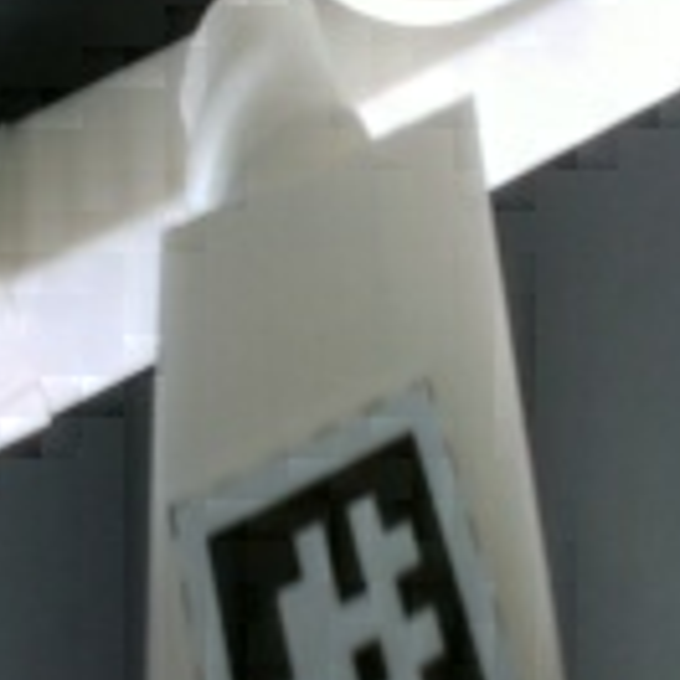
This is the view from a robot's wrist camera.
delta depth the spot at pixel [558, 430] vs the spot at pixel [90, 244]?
10.3cm.

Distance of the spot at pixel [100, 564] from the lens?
22.3cm.

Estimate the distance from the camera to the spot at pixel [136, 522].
22.0cm.

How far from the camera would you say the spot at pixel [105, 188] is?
15.4cm.

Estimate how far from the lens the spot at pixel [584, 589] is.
28.7cm.

